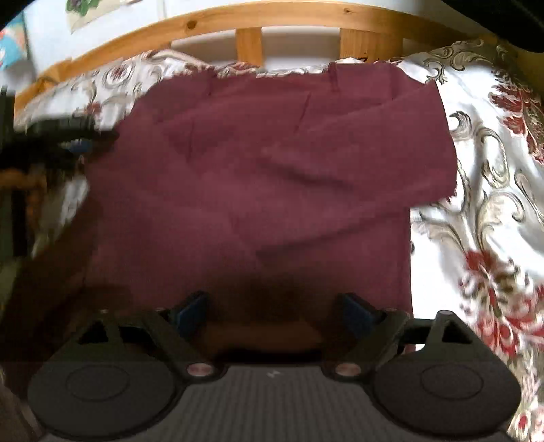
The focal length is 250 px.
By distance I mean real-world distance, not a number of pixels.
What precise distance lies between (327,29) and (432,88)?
10.07 inches

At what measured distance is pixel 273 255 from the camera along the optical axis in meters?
0.179

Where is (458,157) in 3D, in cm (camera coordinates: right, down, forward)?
(19.3, -8.3, 20.4)

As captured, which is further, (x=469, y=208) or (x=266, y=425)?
(x=469, y=208)

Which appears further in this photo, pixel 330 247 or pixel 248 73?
pixel 248 73

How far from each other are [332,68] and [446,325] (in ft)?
1.289

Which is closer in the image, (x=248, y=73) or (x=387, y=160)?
(x=387, y=160)

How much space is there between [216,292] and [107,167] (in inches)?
9.09

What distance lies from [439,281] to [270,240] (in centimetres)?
13.1

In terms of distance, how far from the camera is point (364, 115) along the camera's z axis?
0.221 m

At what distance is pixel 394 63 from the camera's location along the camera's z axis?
11.68 inches

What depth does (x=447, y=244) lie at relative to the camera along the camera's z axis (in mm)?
170

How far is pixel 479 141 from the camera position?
187 millimetres

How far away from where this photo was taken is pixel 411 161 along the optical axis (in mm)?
195

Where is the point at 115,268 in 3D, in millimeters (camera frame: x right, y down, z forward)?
(-126, 25, 170)

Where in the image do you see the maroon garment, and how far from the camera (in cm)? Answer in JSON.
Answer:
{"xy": [265, 176], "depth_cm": 22.1}

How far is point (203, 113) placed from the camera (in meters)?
0.284

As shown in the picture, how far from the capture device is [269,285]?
16.1 centimetres

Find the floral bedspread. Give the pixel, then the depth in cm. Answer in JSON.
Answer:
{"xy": [482, 176], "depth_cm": 17.7}
